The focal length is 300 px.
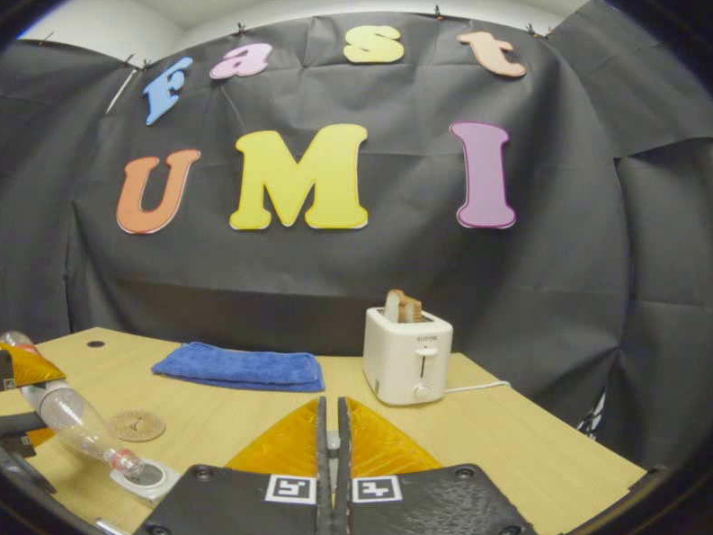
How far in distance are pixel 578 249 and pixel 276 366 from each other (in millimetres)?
745

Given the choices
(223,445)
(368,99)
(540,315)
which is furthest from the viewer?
(368,99)

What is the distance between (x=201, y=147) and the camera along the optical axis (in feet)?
2.252

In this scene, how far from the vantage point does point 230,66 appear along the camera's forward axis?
715mm

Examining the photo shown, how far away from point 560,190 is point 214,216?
866 mm

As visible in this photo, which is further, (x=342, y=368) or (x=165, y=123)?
(x=165, y=123)

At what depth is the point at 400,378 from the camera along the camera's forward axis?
41.3 centimetres

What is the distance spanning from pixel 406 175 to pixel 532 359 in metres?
0.579

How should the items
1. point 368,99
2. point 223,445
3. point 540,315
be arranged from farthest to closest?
point 368,99 → point 540,315 → point 223,445

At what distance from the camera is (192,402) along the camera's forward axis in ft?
1.234

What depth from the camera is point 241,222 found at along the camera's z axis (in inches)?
25.92

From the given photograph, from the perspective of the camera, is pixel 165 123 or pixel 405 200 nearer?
pixel 405 200

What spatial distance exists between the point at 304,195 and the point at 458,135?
0.409 meters

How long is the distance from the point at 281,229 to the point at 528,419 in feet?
2.162

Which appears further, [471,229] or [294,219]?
[294,219]

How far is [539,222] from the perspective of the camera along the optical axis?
1.832 feet

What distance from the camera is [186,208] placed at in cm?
66.2

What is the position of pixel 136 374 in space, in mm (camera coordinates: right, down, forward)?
(-446, 250, 421)

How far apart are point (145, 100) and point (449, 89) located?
111.8 cm

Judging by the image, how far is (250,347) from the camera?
2.149ft

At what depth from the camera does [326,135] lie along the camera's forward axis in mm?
650

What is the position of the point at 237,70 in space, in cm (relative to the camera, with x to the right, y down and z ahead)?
(-39.2, -78.3, 71.1)

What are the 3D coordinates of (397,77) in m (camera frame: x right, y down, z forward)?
(0.132, -0.619, 0.655)
